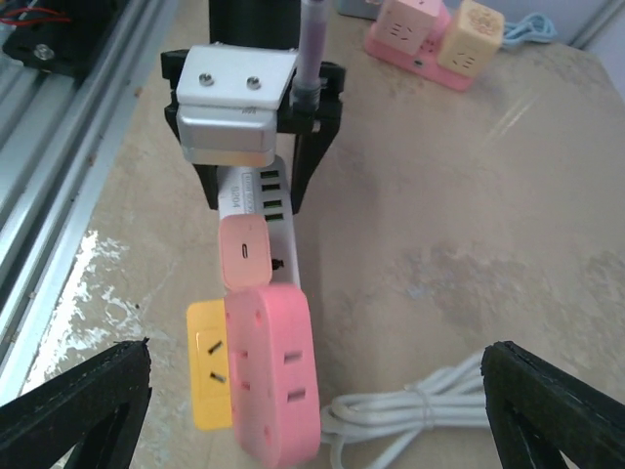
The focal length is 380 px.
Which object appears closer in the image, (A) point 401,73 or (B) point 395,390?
(B) point 395,390

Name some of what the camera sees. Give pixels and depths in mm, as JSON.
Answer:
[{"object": "rail", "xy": [59, 117], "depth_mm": 333}]

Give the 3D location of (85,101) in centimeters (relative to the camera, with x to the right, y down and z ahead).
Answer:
(-21.0, -12.1, 34.9)

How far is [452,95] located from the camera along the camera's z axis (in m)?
0.51

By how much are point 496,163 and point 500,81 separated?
0.589ft

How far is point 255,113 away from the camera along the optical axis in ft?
0.53

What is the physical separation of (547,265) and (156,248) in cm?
37.9

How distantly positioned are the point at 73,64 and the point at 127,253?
20.1 cm

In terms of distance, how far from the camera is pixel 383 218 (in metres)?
0.37

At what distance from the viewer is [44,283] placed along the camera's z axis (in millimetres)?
265

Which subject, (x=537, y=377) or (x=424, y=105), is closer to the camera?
(x=537, y=377)

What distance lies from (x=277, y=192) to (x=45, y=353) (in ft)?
0.59

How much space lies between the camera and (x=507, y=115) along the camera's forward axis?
1.698 feet

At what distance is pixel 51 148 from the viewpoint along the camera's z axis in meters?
0.32

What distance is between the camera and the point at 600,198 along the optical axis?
1.573ft

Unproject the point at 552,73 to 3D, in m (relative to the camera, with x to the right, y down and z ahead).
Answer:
(0.390, -0.258, 0.616)

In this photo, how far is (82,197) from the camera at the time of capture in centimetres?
31.1

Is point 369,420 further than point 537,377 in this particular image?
Yes
